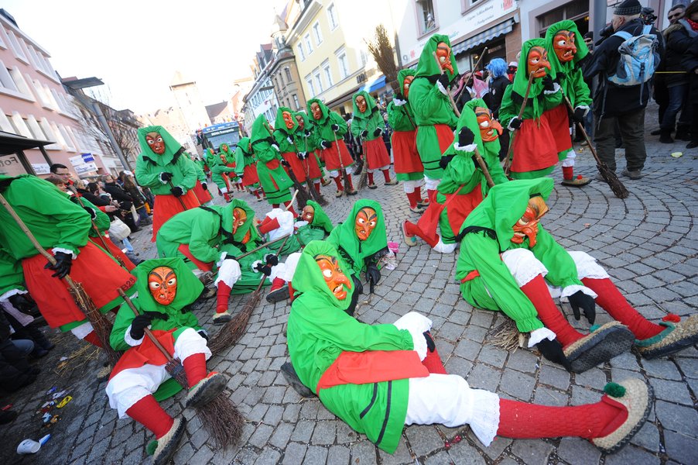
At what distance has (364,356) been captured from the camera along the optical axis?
1.93m

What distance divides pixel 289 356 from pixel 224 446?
0.98 m

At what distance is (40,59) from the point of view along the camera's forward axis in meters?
21.7

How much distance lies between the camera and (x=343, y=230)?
3.71 meters

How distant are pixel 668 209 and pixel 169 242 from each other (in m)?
6.93

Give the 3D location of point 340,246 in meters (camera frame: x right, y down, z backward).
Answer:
(-0.12, 0.19, -3.69)

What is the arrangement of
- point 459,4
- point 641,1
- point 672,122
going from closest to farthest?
point 672,122 → point 641,1 → point 459,4

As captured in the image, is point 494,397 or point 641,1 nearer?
point 494,397

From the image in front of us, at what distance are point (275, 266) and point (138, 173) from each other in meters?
3.28

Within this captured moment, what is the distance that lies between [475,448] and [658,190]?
4.83 m

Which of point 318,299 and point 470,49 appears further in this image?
point 470,49

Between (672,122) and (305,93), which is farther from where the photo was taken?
(305,93)

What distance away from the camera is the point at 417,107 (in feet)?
14.5

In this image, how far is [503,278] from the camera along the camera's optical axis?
217cm

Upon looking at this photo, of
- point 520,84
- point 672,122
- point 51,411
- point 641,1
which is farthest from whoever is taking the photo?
point 641,1

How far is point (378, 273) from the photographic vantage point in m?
3.78

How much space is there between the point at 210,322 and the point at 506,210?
13.4 ft

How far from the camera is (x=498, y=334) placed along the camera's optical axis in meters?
2.54

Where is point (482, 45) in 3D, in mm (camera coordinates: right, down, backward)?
(5825, -8154, -12180)

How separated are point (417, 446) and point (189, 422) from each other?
2.06m

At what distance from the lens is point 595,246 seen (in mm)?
3342

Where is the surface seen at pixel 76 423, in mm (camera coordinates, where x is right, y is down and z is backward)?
(-2862, 2007, -2938)

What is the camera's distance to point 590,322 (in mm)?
2229
